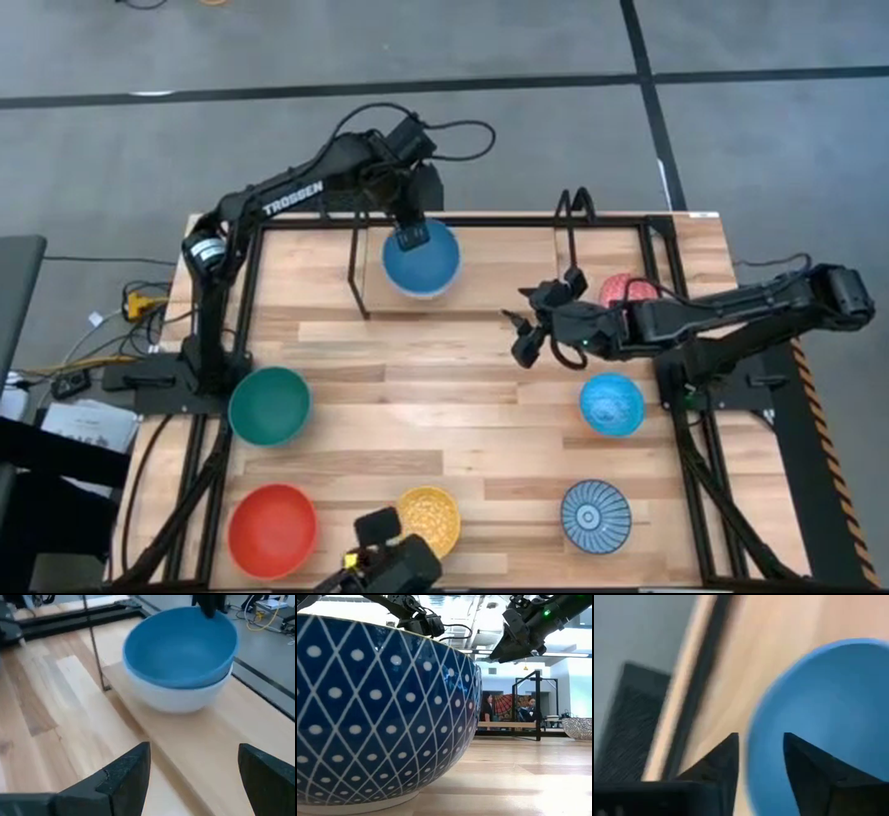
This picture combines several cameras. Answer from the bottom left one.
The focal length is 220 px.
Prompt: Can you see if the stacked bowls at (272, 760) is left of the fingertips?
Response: No.

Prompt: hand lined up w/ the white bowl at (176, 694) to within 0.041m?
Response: Yes.

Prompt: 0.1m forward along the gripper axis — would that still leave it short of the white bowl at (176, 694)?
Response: Yes.

